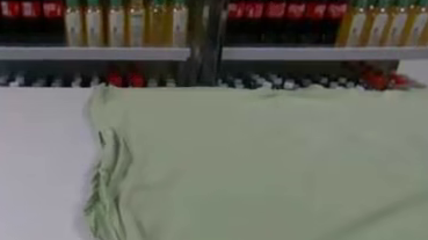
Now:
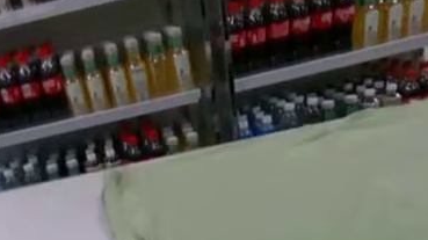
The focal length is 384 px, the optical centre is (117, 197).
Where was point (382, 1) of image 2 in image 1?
[372, 7]
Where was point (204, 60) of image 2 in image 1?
[200, 22]
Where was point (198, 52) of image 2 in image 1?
[197, 13]
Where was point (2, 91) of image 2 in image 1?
[3, 3]
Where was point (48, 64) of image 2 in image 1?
out of view
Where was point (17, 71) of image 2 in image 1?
out of view
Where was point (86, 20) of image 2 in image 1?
out of view
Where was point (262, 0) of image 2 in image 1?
out of view
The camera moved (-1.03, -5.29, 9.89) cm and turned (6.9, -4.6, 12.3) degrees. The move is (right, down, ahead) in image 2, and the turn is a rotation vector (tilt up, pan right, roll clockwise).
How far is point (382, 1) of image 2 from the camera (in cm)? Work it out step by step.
Match in image 1: (372, 7)
Lens distortion: small
Without the rotation = (372, 7) rotated by (-6.9, 4.6, -12.3) degrees = (359, 1)
Parallax in x = 359 − 382 = -23 px
Pixels from centre = 359 − 117 = 242 px
Depth = (focal length × move right − pixels from centre × move ahead) ÷ parallax = (384 × (-1.03) − 242 × 9.89) ÷ (-23) = (-395.52 − 2393.38) ÷ (-23) = -2788.9 ÷ (-23) = 121.3 cm
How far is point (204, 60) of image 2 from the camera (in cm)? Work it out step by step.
Match in image 1: (200, 22)
Lens distortion: small
Without the rotation = (200, 22) rotated by (-6.9, 4.6, -12.3) degrees = (194, 56)
Parallax in x = 194 − 204 = -10 px
Pixels from centre = 194 − 117 = 77 px
Depth = (focal length × move right − pixels from centre × move ahead) ÷ parallax = (384 × (-1.03) − 77 × 9.89) ÷ (-10) = (-395.52 − 761.53) ÷ (-10) = -1157.05 ÷ (-10) = 115.7 cm
